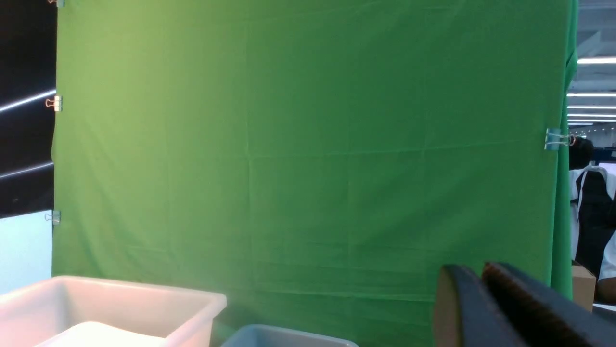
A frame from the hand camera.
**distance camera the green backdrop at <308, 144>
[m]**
Looks like 0.765 m.

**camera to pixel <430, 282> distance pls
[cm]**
Its depth is about 71.6 cm.

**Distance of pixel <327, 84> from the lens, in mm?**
The camera is 746 mm from pixel <327, 84>.

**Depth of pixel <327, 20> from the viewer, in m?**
Maybe 0.739 m.

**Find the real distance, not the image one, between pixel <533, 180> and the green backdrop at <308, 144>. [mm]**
My estimate is 358 mm.

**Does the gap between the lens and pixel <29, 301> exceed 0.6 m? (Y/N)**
Y.

